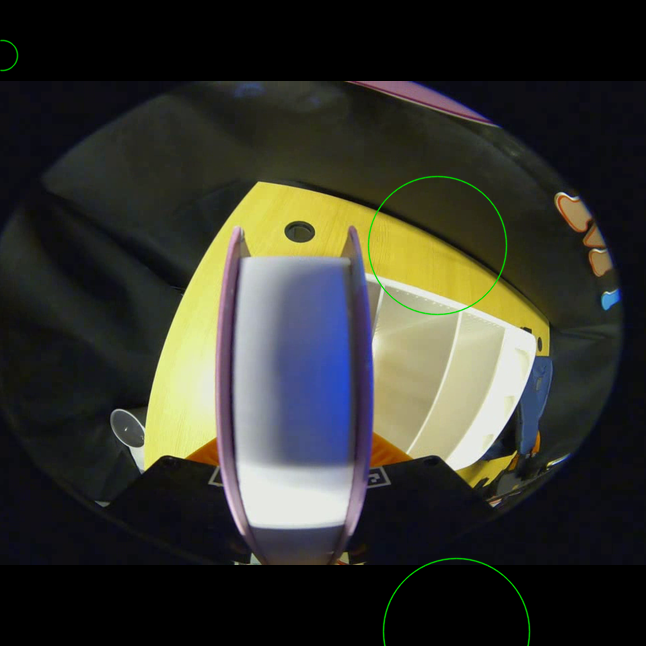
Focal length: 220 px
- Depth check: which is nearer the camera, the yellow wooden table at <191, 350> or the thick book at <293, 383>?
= thick book
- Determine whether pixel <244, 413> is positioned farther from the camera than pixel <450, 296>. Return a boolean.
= False
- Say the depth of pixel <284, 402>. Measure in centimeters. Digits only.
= 8.9
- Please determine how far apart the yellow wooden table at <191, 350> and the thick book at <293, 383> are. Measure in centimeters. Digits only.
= 28.2
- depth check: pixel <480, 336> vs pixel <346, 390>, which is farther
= pixel <480, 336>
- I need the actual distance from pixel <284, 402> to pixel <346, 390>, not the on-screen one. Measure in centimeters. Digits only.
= 2.8
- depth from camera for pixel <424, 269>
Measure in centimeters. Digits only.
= 39.8
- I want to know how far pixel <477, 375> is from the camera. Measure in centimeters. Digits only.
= 20.6
